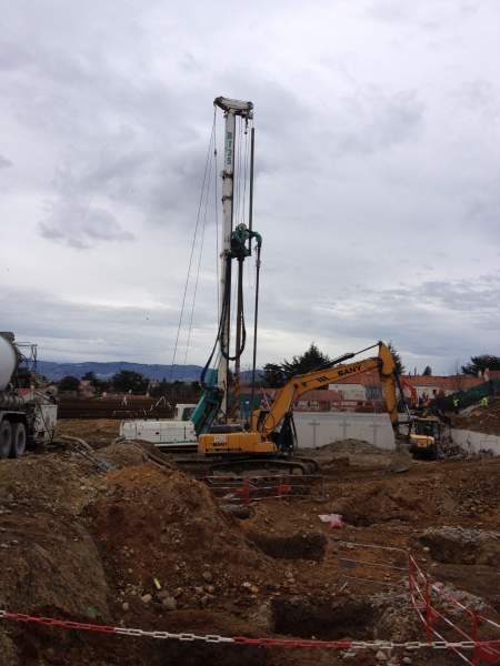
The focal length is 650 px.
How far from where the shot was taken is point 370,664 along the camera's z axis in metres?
7.84

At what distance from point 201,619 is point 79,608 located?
71.9 inches

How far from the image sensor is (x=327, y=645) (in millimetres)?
6172

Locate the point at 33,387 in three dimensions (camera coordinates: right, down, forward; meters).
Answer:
(-6.72, 1.71, 20.08)

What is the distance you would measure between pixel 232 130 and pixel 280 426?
1132 cm

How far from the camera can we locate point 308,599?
10.0 m

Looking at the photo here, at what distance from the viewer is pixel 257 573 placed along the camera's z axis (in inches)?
416

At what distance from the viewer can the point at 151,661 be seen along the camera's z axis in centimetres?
799

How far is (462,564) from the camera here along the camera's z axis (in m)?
12.9

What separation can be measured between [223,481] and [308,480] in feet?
8.80

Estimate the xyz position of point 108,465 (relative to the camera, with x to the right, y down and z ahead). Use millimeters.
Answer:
(-3391, 3178, 15445)

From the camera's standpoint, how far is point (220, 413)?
23000 millimetres

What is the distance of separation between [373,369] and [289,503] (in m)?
6.74

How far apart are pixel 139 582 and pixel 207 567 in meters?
1.25

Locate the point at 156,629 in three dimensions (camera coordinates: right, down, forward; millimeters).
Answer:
(-1237, 3915, 8500)

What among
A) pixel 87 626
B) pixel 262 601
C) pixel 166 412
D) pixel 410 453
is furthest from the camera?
pixel 166 412

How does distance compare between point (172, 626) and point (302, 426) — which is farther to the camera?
point (302, 426)

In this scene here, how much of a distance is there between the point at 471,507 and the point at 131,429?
10.9 metres

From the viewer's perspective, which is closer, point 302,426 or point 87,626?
point 87,626

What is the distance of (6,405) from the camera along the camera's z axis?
679 inches

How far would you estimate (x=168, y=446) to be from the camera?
71.6 ft

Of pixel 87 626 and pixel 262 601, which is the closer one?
pixel 87 626

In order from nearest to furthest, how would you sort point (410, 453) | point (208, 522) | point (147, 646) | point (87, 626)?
point (87, 626) < point (147, 646) < point (208, 522) < point (410, 453)
